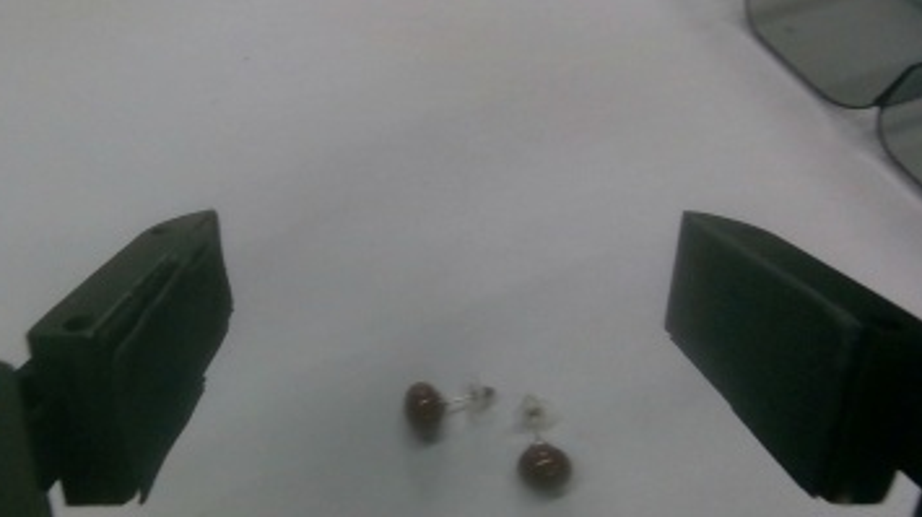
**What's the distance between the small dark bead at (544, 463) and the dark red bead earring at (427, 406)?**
0.029m

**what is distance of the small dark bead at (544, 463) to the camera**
0.126m

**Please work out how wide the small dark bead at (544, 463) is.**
0.011m

